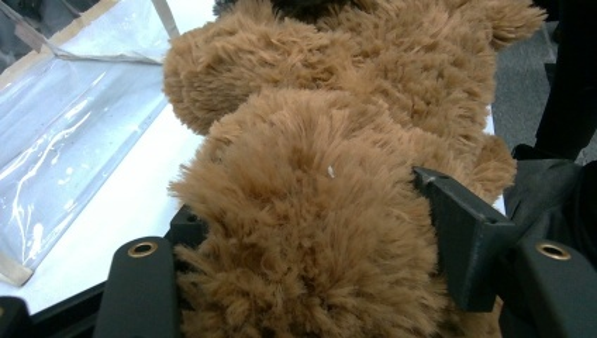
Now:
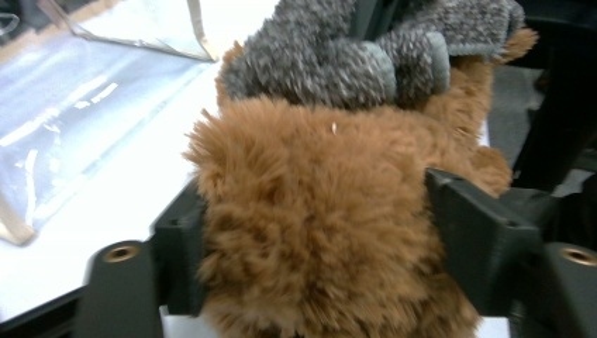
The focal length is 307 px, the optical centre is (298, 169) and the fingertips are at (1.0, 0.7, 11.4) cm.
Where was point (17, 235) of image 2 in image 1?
[13, 278]
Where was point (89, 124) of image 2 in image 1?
[78, 151]
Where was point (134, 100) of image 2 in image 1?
[120, 120]
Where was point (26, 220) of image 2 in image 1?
[22, 261]
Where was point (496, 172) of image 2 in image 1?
[498, 166]
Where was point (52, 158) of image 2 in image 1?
[45, 191]
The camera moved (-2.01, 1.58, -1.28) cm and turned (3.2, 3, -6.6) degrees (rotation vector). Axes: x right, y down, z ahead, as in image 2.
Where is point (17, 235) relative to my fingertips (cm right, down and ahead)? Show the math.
Match in image 1: (13, 278)
Lens distortion: small
Without the rotation = (13, 278) rotated by (-3.2, -3, 6.6) degrees = (-37, 267)
Parallax in x = -37 - 17 = -54 px
Pixels from centre = -37 - 298 = -335 px
Depth = (focal length * move right - pixels from centre * move ahead) / parallax = (307 * (-2.01) - (-335) * (-1.28)) / (-54) = (-617.07 - 428.8) / (-54) = -1045.87 / (-54) = 19.4 cm
Right of the camera ≈ -18.0 cm
Down from the camera ≈ 4.3 cm
Offset = (right, down, depth) - fingertips = (-18.0, 4.3, 19.4) - (1.0, 0.7, 11.4) = (-19.0, 3.6, 8.0) cm
Is that point where the fingertips would close? no
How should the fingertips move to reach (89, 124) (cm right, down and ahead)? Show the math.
Match in image 1: (78, 151)
Lens distortion: small
Without the rotation = (78, 151) rotated by (-3.2, -3, 6.6) degrees = (56, 141)
Parallax in x = 56 - 89 = -33 px
Pixels from centre = 56 - 298 = -242 px
Depth = (focal length * move right - pixels from centre * move ahead) / parallax = (307 * (-2.01) - (-242) * (-1.28)) / (-33) = (-617.07 - 309.76) / (-33) = -926.83 / (-33) = 28.1 cm
Right of the camera ≈ -19.4 cm
Down from the camera ≈ -4.1 cm
Offset = (right, down, depth) - fingertips = (-19.4, -4.1, 28.1) - (1.0, 0.7, 11.4) = (-20.4, -4.8, 16.7) cm
Is that point where the fingertips would close? no
